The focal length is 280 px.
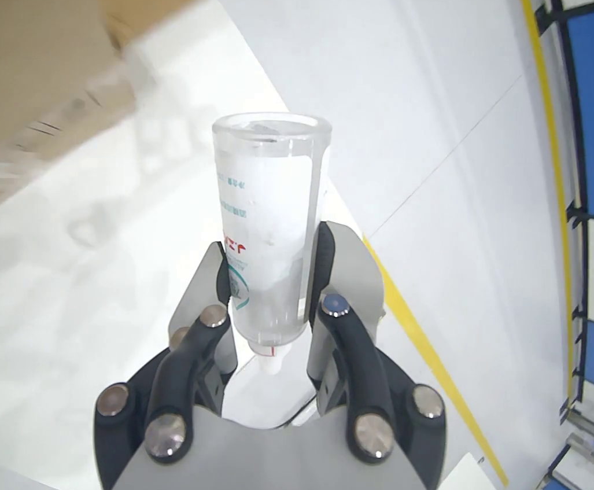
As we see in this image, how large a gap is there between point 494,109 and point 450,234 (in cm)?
75.4

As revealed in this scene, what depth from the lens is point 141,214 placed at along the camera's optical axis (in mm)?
308

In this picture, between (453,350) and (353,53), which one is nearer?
(353,53)

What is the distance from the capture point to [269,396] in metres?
1.25

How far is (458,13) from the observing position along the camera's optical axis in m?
1.25

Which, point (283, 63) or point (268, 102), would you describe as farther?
point (283, 63)

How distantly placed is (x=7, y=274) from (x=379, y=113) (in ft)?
4.19

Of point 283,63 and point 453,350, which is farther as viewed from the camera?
point 453,350

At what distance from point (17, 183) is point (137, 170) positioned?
0.10 metres

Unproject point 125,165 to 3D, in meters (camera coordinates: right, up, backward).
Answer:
(-0.187, 0.083, -0.287)

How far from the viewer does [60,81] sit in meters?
0.13

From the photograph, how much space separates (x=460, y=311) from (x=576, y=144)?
1500 millimetres

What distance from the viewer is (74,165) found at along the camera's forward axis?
0.27 metres

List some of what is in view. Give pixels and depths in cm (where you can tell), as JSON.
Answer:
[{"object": "clear plastic bottle", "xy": [267, 187]}, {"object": "box", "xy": [7, 43], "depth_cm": 11.7}]

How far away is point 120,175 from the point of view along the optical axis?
0.942 feet

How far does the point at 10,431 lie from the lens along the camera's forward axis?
1.013 ft

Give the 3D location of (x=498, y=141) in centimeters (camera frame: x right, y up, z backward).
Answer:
(119.2, 59.8, -161.6)

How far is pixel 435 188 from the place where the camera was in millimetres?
1466
